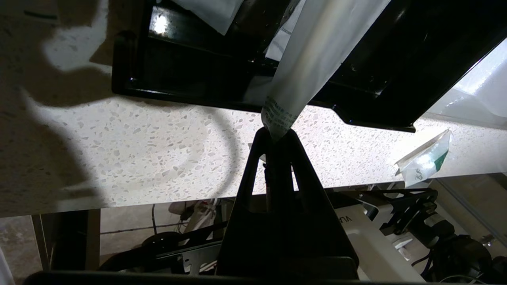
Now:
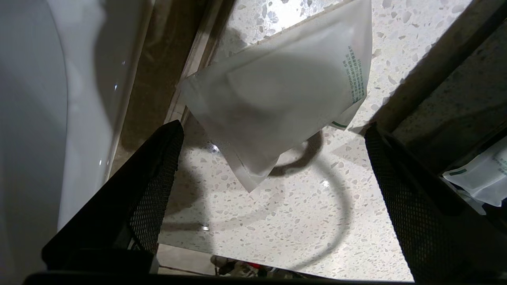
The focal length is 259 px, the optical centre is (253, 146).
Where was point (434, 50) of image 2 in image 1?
out of view
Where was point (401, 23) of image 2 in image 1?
out of view
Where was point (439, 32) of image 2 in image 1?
out of view
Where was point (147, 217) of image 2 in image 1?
on the gripper
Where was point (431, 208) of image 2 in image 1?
on the gripper
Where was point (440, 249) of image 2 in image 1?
on the gripper
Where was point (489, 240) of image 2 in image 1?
on the gripper
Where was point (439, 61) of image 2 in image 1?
out of view
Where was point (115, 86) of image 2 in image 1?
out of view
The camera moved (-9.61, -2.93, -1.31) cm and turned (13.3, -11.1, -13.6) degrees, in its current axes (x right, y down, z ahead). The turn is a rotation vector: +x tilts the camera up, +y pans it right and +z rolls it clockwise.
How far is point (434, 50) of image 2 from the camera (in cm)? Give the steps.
Match in image 1: out of view, so can't triangulate
Depth by eye ~ 12.9 cm
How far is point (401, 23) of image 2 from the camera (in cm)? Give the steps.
Match in image 1: out of view, so can't triangulate
Depth by eye ~ 12.1 cm
